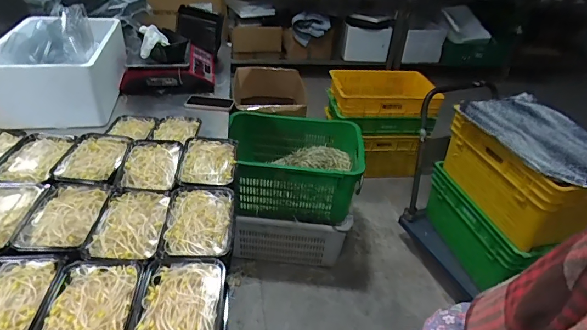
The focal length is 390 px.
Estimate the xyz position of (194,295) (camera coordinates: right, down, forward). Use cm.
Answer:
(-14.7, 19.4, 57.8)

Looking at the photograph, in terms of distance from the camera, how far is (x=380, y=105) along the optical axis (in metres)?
2.221

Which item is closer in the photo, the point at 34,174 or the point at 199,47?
the point at 34,174

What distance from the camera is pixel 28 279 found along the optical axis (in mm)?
583

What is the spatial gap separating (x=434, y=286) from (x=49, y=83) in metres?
1.744

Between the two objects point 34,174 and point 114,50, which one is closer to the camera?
point 34,174

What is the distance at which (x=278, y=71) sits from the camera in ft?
8.234

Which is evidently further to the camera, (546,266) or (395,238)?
(395,238)

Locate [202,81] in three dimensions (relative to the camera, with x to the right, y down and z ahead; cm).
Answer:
(-33.5, -30.9, 143.6)

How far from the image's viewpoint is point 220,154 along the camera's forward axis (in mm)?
894

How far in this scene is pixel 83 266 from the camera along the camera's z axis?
0.610 metres

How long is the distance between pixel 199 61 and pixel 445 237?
137.6cm

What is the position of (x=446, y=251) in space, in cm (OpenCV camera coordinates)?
(72.4, 40.9, 184.3)

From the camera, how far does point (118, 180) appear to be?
0.799m

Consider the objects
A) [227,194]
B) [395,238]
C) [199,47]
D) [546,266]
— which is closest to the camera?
[546,266]

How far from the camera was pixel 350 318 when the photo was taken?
1.684m

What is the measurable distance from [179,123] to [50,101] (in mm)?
385

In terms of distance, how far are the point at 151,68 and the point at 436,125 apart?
1.700 meters

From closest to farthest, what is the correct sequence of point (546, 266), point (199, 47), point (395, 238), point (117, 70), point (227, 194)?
1. point (546, 266)
2. point (227, 194)
3. point (117, 70)
4. point (199, 47)
5. point (395, 238)

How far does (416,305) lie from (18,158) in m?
1.638

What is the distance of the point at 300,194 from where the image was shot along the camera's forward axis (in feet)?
5.348

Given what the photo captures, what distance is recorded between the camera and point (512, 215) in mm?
1421

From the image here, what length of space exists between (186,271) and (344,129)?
52.54 inches
